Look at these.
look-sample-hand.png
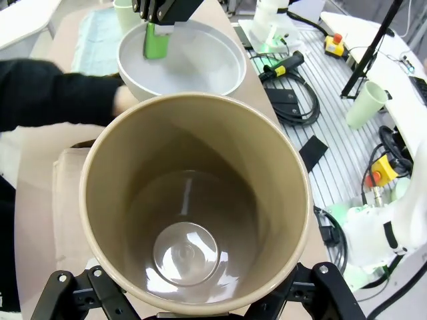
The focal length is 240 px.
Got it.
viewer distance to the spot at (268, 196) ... 12.1 cm
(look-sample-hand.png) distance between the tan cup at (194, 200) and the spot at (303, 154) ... 54.5 cm
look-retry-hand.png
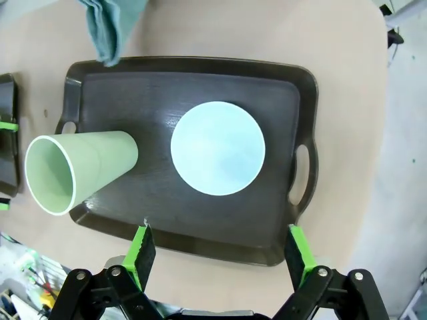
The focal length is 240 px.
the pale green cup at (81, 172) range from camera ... 21.4 cm
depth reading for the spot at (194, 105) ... 33.2 cm
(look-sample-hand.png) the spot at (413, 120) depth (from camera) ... 67.8 cm
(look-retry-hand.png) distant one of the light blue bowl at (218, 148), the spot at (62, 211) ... The light blue bowl at (218, 148)
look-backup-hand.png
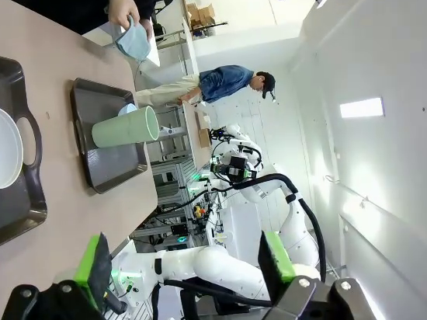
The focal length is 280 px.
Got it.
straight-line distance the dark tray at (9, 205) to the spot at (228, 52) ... 416.5 cm
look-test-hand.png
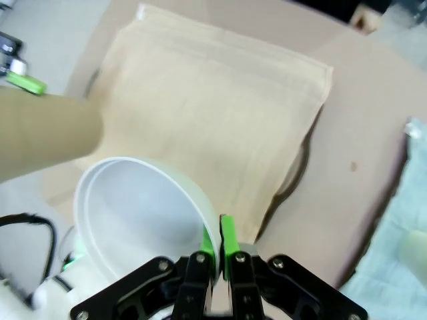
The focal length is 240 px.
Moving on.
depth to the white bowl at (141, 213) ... 16.9 cm
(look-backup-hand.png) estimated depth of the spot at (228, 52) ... 411.8 cm
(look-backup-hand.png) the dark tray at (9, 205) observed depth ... 36.4 cm
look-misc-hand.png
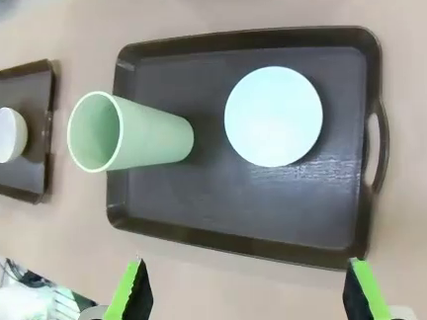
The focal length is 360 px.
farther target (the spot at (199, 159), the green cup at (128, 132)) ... The spot at (199, 159)
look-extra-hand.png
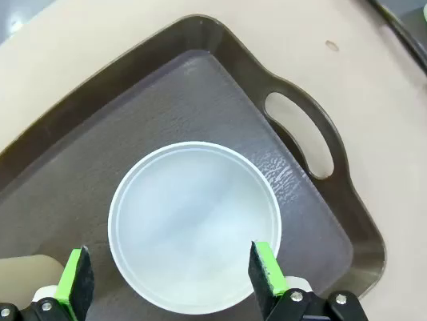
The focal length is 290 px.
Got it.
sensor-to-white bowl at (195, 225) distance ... 22.8 cm
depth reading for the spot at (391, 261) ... 23.6 cm
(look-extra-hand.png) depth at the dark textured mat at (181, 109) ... 25.1 cm
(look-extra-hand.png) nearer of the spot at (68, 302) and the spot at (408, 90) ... The spot at (68, 302)
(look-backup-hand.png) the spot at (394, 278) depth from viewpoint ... 242.6 cm
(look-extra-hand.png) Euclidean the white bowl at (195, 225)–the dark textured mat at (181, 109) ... 10.0 cm
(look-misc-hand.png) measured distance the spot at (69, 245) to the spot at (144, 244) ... 19.1 cm
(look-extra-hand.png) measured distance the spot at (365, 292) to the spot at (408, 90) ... 21.4 cm
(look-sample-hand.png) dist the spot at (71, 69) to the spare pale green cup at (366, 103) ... 84.5 cm
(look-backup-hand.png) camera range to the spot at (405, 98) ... 202.8 cm
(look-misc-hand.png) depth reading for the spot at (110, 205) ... 55.3 cm
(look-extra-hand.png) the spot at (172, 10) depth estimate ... 27.1 cm
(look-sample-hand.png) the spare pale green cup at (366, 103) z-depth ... 59.4 cm
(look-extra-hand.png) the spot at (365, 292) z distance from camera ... 20.3 cm
